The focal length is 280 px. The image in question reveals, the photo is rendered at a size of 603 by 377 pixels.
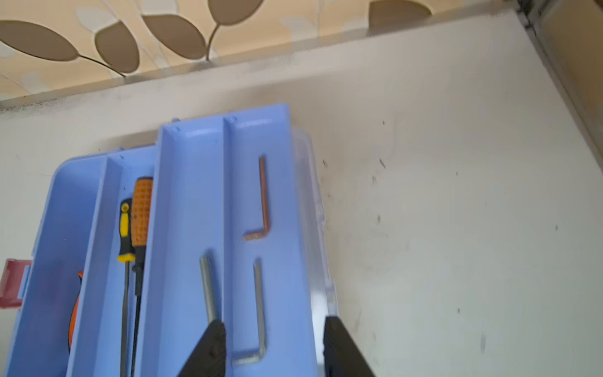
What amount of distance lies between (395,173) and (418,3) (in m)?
0.27

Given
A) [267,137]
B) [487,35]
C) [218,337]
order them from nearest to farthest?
[218,337] → [267,137] → [487,35]

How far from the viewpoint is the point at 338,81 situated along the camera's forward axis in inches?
16.03

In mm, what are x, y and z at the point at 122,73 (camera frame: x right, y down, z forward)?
(-327, -196, 466)

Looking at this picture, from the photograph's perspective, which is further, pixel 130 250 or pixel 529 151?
pixel 529 151

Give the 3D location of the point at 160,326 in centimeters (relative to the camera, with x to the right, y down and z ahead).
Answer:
(-11.0, 9.9, 20.9)

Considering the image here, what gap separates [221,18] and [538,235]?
0.47 metres

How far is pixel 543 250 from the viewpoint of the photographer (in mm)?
316

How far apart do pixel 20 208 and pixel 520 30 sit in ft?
2.51

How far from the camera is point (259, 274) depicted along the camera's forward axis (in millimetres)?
219

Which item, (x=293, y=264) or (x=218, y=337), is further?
(x=293, y=264)

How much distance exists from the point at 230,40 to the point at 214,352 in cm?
46.0

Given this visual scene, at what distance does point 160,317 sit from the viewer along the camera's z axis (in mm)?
210

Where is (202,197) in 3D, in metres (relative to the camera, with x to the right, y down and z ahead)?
(-0.091, 0.007, 0.245)

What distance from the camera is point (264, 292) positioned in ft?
0.71

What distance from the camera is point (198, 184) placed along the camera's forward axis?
0.25m

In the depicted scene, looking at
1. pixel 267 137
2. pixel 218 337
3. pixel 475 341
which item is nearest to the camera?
pixel 218 337

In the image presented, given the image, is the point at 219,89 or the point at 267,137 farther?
the point at 219,89

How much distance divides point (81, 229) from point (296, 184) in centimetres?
31.4

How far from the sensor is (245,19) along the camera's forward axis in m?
0.41

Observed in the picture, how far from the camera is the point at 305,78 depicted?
414 millimetres

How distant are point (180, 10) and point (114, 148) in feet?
0.72

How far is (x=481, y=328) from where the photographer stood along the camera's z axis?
0.30 metres
